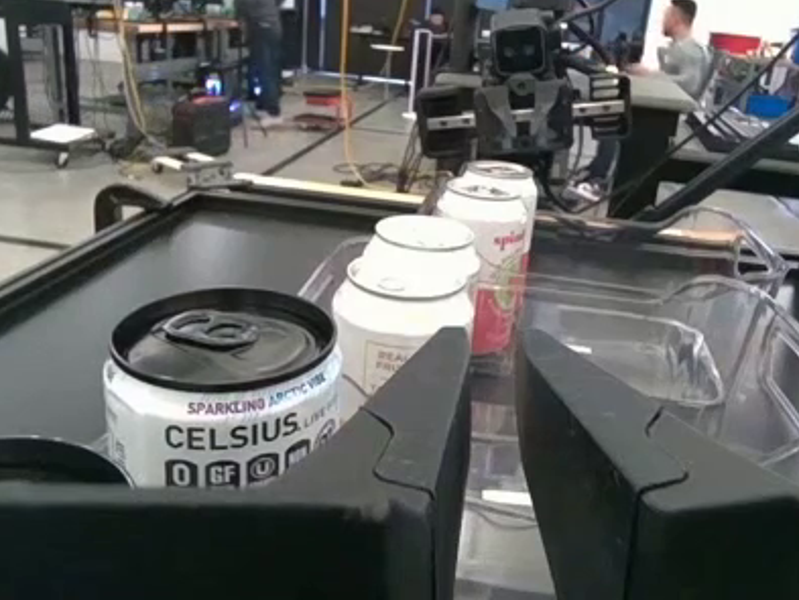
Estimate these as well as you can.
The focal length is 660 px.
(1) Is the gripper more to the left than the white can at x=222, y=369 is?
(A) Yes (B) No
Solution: B
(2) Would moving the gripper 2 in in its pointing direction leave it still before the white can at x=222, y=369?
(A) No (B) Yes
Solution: A
